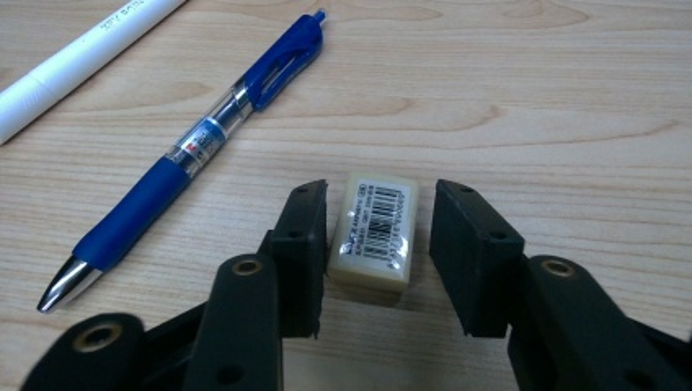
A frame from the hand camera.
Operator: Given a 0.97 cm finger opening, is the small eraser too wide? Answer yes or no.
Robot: yes
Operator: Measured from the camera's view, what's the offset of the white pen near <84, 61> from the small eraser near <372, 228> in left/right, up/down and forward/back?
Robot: left by 11.5 cm, then up by 6.5 cm, then forward by 4.5 cm
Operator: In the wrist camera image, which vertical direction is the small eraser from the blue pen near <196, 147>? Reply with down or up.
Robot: down
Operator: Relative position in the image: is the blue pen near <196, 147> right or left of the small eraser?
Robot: left
